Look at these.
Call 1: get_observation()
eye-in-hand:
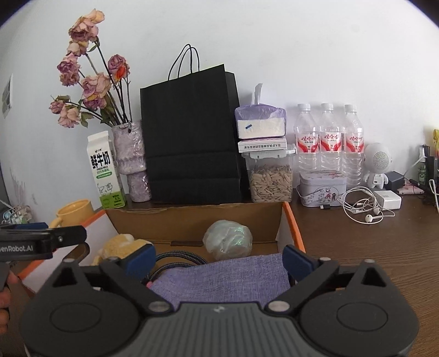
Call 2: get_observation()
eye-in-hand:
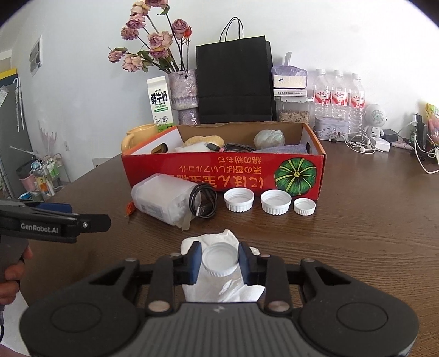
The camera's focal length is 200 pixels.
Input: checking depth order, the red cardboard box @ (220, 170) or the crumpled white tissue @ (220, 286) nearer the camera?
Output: crumpled white tissue
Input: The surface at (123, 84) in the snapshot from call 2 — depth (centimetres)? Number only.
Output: 84.2
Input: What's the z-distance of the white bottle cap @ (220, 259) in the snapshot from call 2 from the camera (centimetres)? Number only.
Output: 12.9
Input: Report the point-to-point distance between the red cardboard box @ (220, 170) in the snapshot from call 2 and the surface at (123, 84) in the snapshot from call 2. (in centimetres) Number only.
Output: 91.9
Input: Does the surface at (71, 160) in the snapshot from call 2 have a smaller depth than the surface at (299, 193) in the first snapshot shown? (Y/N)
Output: N
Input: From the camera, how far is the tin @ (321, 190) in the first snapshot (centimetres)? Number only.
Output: 39.1
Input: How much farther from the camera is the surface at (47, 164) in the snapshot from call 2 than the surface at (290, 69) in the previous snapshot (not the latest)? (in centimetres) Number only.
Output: 81.4
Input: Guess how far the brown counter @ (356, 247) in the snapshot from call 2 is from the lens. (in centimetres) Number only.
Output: 18.8
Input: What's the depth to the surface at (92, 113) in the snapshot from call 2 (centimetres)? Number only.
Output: 102.2
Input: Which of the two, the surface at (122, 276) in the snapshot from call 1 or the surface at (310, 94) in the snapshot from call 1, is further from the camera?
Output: surface at (310, 94) in the snapshot from call 1
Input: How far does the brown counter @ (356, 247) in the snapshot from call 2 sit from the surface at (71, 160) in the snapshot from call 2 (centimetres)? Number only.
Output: 188.3
